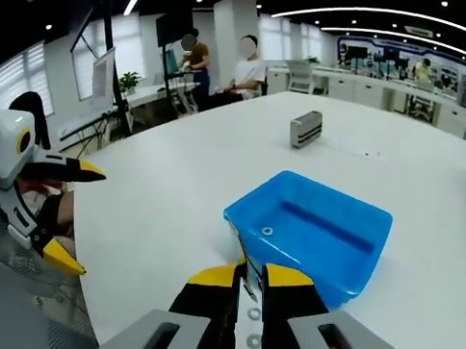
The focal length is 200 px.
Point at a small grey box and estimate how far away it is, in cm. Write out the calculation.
Pixel: (305, 127)
Edges: (306, 113), (306, 144)
Apparent span = 144 - 113 = 31 px
Real span ≈ 7.5 cm
Depth = focal length · real span / apparent span = 200 · 7.5 / 31 = 48.4 cm
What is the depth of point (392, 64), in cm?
326.7
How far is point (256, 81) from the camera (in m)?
2.065
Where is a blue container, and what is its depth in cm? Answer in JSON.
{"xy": [328, 235], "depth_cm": 24.4}
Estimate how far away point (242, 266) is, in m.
0.103
